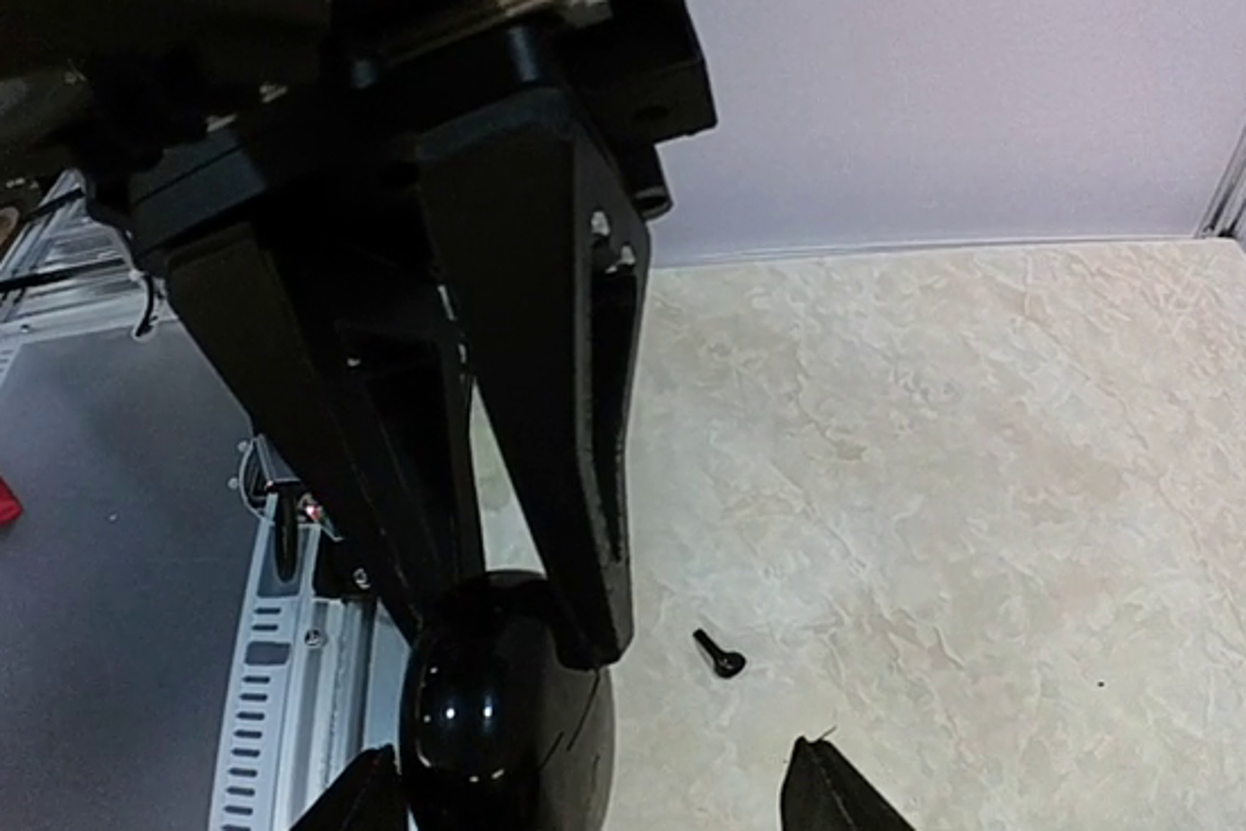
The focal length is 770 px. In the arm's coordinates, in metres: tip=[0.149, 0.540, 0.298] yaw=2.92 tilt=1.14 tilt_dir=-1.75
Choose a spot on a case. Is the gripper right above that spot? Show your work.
Case: pixel (509, 755)
Where the gripper would land: (600, 798)
Offset right in the image ≈ -0.010 m
Offset up in the image ≈ 0.004 m
Image right, in the arm's axes = (cos(yaw), sin(yaw)) = (cos(2.92), sin(2.92)) = (-0.976, 0.220)
Image up, in the arm's axes = (-sin(yaw), cos(yaw)) = (-0.220, -0.976)
Move = offset right × image right + offset up × image up = -0.010 × (-0.976, 0.220) + 0.004 × (-0.220, -0.976) = (0.009, -0.006) m
New position = tip + move = (0.149, 0.540) + (0.009, -0.006) = (0.158, 0.534) m
Length of the move = √(0.009² + (-0.006)²) = 0.011 m
Lined up (within 0.02 m)? 0.011 < 0.02, so yes
